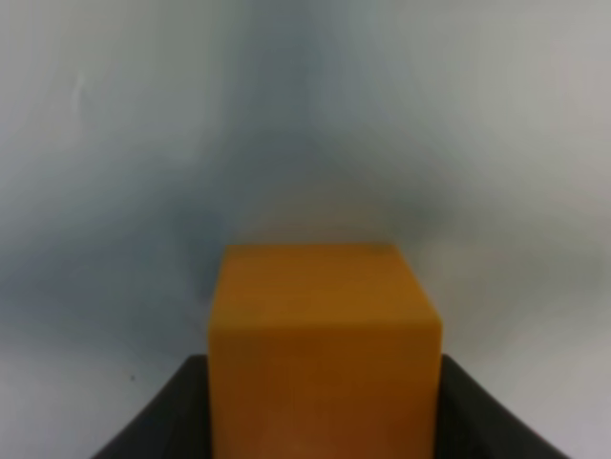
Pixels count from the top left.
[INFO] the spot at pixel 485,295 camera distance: 14.2 cm
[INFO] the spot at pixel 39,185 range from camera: 12.9 cm
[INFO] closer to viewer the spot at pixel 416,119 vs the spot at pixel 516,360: The spot at pixel 416,119
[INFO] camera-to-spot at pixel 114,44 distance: 12.0 cm
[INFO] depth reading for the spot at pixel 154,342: 14.2 cm
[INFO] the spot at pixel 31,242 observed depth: 13.3 cm
